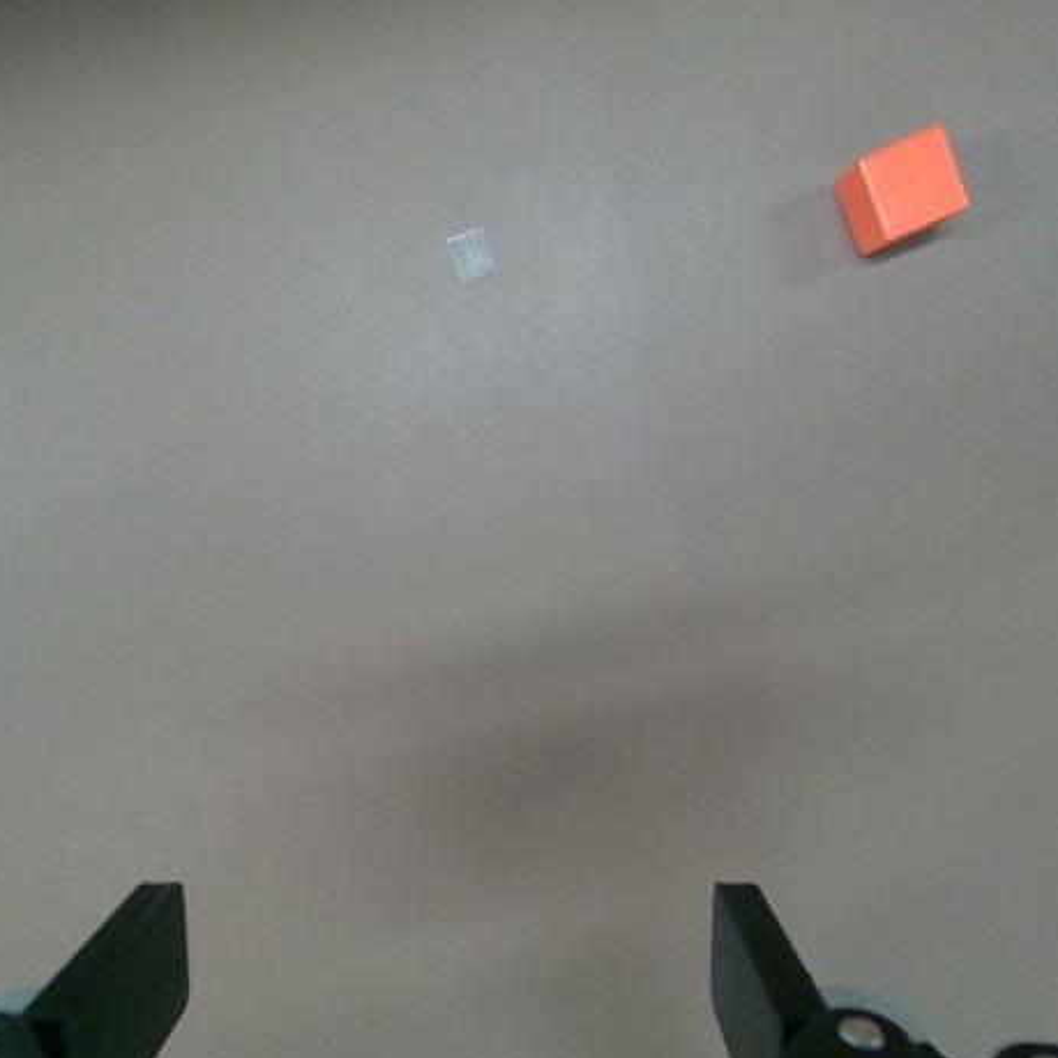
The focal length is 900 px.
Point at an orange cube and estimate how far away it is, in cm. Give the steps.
Position in the image: (900, 192)
Endpoints: (881, 147), (921, 233)
Size in the image = √((921 − 881)² + (233 − 147)²) = 95 px
Actual size ≈ 5.4 cm
Distance from the camera = focal length × actual size ÷ size in the image = 900 × 5.4 ÷ 95 = 51.2 cm
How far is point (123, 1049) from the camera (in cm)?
12.7
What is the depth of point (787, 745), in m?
0.60
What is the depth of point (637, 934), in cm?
62.5
